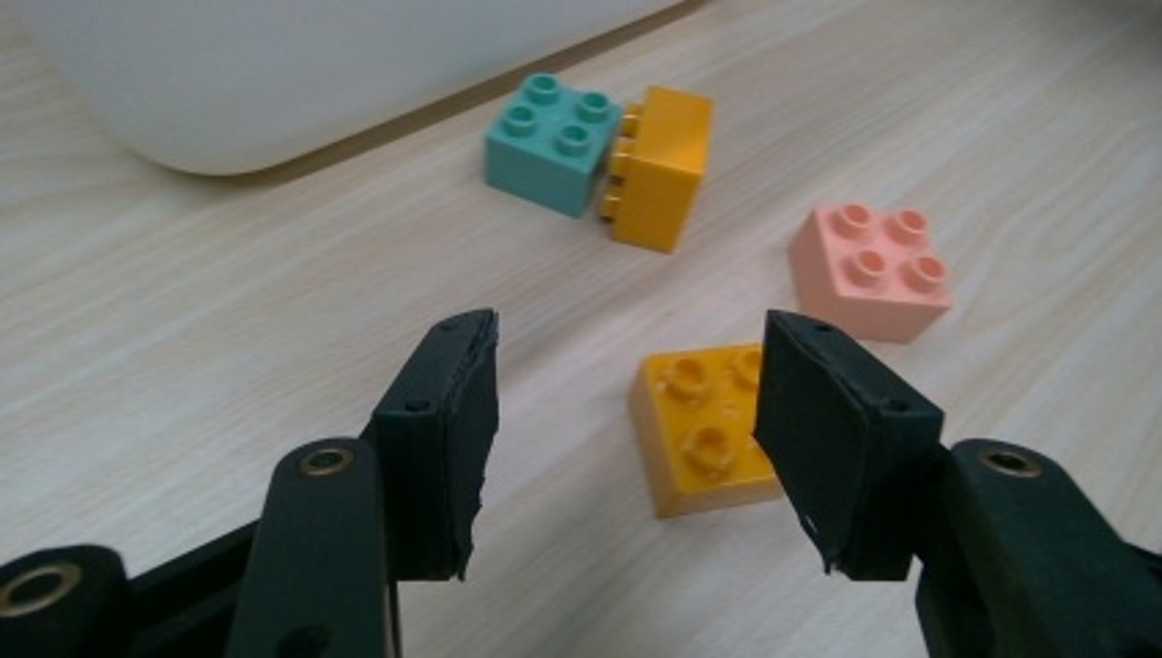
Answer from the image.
Tell me the distance from the viewpoint to the teal brick at pixel (554, 130). Roughly is fine. Tell me briefly.
=> I'd estimate 166 mm.
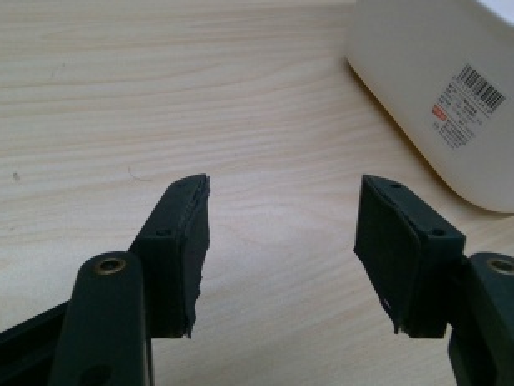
Tell me the distance from the viewpoint to the sticker. Roughly is fine. Tell me briefly.
=> I'd estimate 163 mm.
